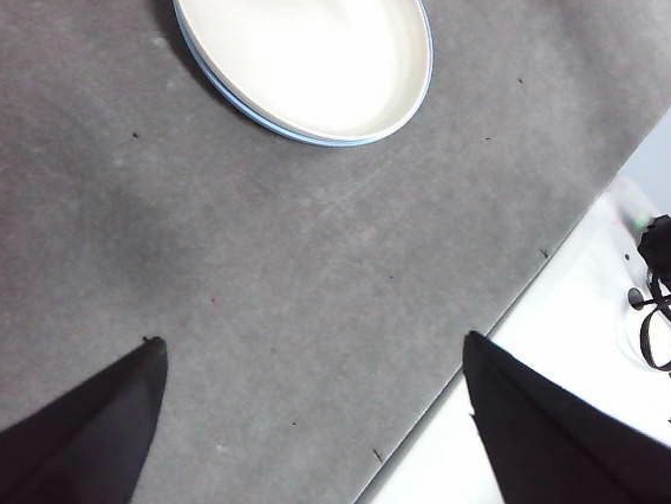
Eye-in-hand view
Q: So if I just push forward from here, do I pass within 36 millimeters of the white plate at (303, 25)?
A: no
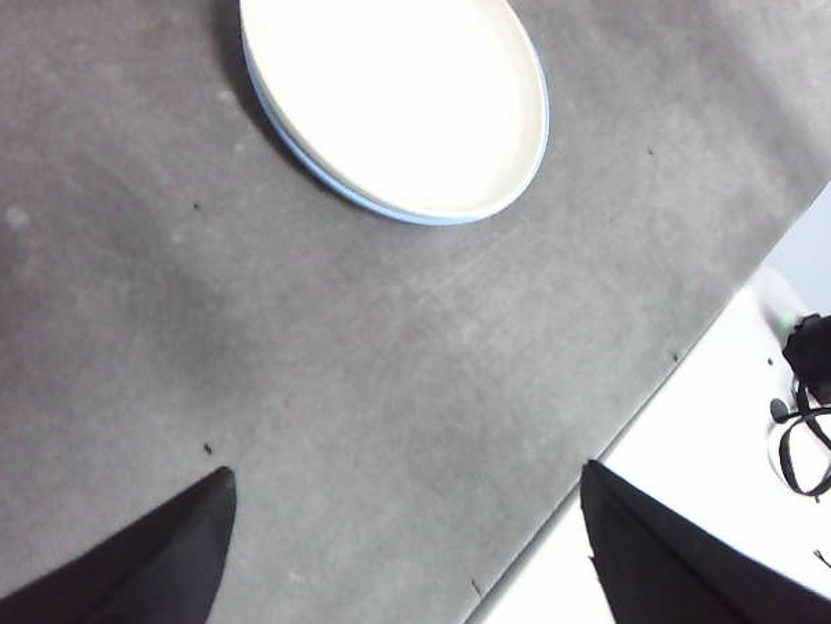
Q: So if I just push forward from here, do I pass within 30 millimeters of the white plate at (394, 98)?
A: no
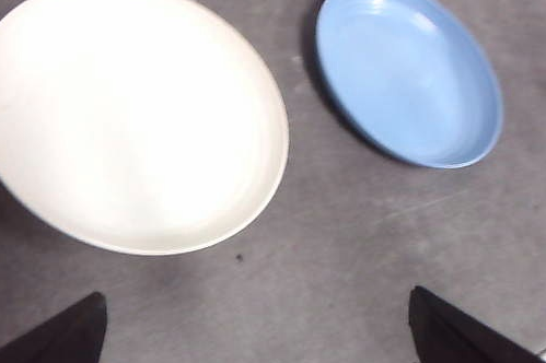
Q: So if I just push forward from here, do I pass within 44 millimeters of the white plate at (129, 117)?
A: no
